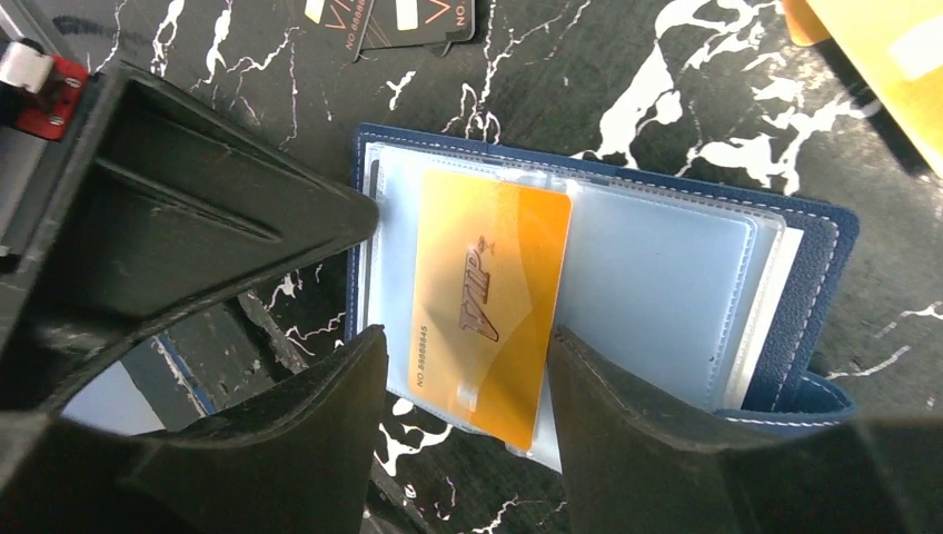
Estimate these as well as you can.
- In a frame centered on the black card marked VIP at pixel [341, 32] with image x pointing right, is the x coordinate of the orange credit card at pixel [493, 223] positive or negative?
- Positive.
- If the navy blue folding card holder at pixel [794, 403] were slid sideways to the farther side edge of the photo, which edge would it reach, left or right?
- Left.
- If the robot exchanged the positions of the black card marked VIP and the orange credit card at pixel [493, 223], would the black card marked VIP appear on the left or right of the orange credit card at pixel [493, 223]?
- Right.
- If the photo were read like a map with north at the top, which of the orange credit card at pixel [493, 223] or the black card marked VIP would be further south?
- The orange credit card.
